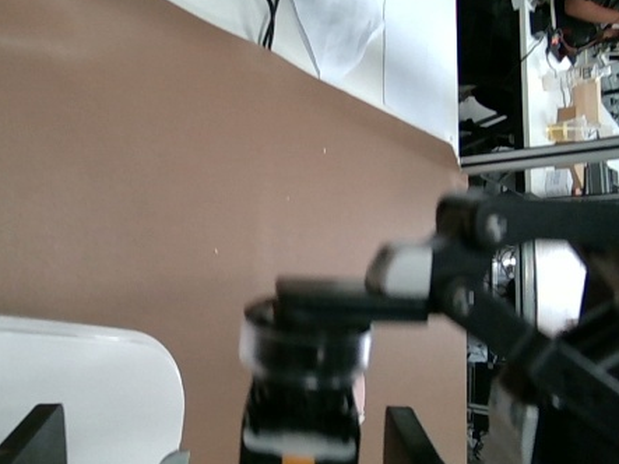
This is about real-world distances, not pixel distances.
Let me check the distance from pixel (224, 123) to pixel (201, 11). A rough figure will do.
~0.14 meters.

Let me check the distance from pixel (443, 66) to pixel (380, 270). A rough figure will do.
~1.22 meters.

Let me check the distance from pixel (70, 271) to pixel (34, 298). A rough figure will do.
~0.04 meters.

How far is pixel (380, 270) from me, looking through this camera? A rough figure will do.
~0.20 meters.

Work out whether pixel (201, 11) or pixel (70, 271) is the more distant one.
Pixel (201, 11).

